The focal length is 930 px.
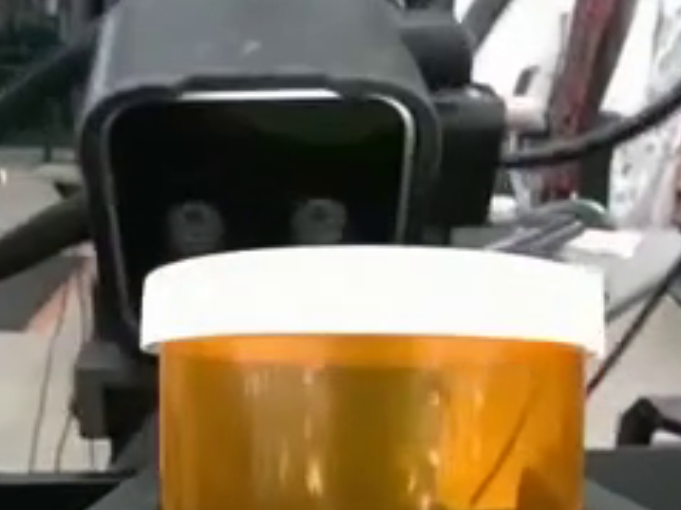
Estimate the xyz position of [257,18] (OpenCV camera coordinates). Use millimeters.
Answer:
(-12, -34, 137)

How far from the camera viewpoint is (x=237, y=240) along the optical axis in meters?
0.143

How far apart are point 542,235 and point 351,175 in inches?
47.22

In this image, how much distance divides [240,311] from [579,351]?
0.031 m

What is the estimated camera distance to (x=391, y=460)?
0.257ft

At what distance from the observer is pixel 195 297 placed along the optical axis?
8.1cm

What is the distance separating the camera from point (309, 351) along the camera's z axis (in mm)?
77

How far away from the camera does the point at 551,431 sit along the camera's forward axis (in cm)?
8.3

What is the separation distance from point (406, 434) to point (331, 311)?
0.012 meters

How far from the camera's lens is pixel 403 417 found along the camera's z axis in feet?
0.256

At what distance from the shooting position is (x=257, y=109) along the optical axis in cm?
12.8

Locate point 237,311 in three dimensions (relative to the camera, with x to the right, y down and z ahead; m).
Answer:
(-0.009, 0.005, 0.079)

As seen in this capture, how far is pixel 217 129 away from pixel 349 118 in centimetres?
1.8

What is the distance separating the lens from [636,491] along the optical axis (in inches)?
4.80

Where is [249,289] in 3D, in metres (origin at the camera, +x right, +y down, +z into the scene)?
(-0.008, 0.003, 0.079)

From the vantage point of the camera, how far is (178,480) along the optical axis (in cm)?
8.2
